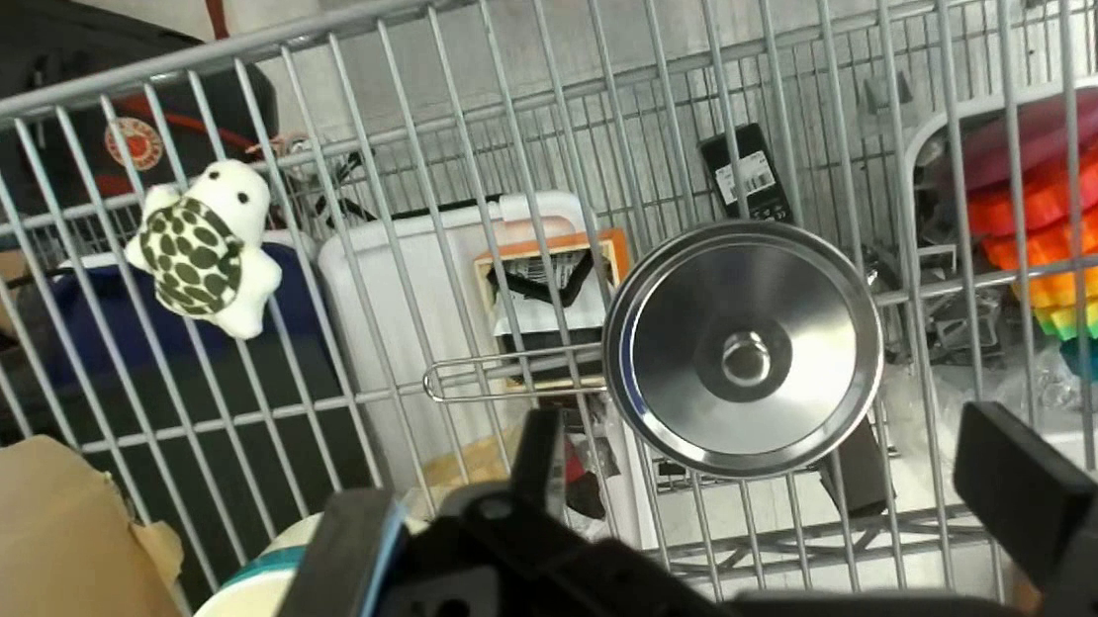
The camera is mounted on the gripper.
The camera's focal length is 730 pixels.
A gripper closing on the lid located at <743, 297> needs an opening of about 11 centimetres.
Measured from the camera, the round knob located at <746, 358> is 28 centimetres away.
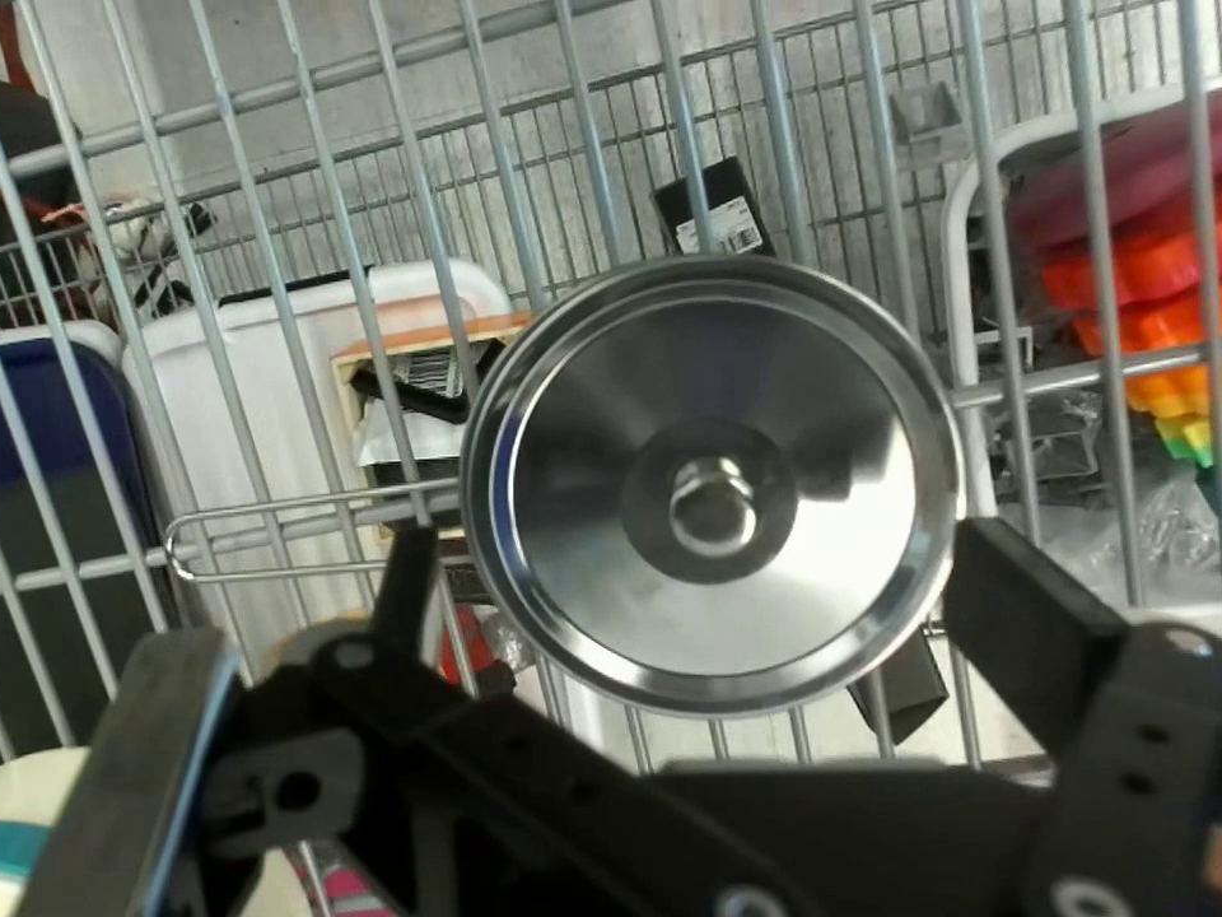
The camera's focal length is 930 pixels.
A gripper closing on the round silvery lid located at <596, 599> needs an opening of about 11 centimetres.
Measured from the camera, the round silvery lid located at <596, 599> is 22 centimetres away.
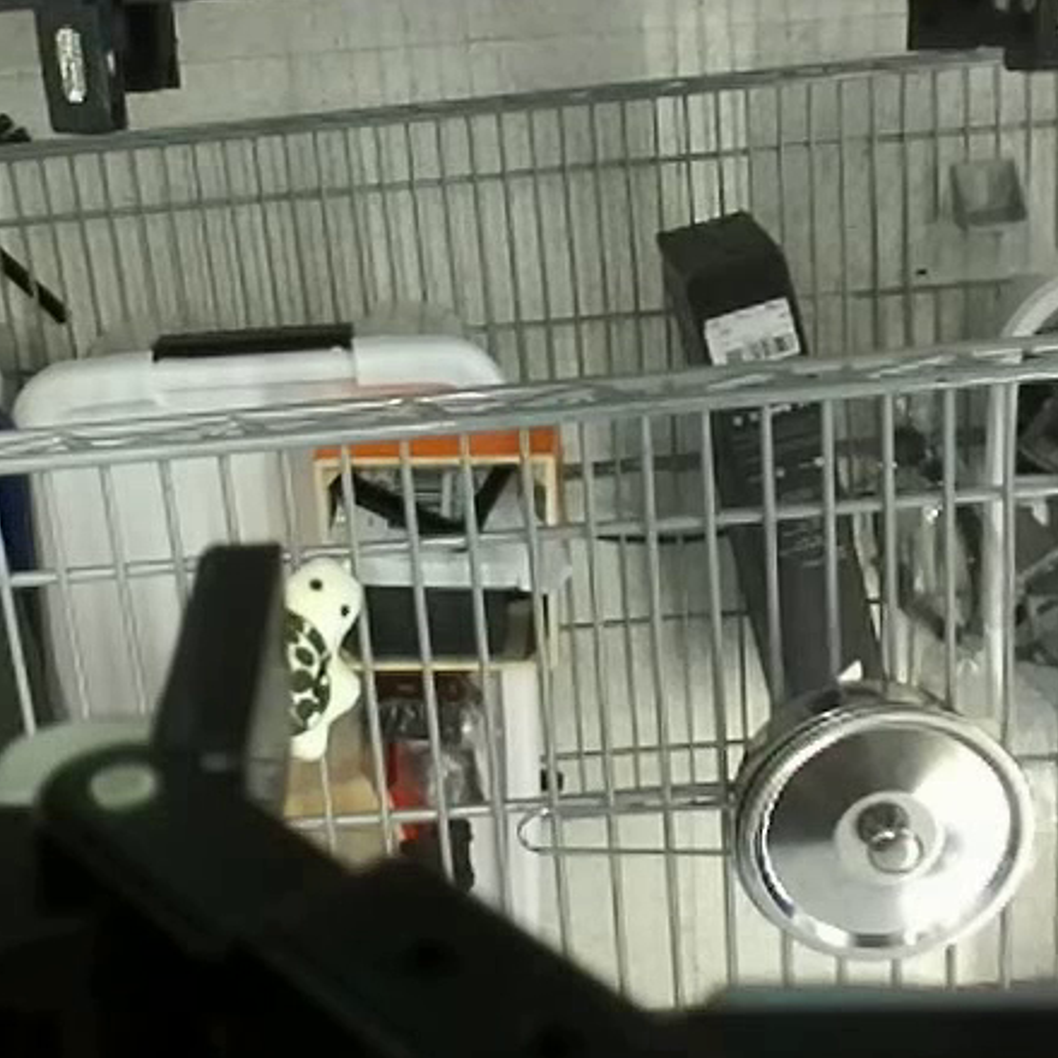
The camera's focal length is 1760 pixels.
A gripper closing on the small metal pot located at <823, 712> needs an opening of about 11 centimetres.
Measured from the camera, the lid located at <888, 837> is 61 centimetres away.
